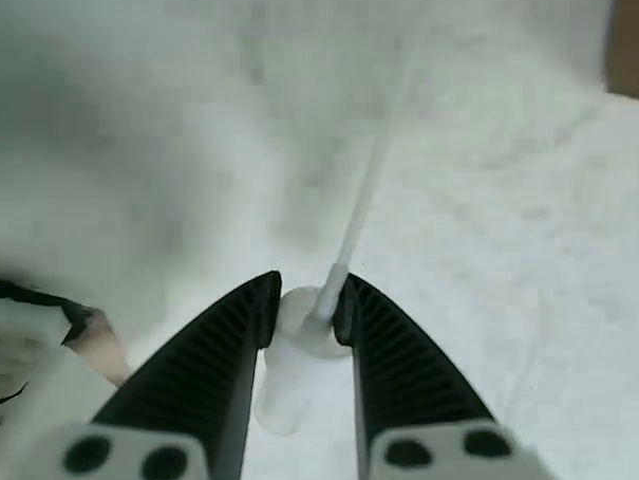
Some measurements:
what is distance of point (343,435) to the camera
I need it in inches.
About 8.3 inches.
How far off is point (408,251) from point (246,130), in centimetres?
About 7.7 centimetres.
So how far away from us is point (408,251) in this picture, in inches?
About 7.4 inches.
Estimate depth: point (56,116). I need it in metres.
About 0.154 metres.
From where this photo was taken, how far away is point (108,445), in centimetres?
About 7.5 centimetres.
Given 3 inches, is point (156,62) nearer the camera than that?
No.
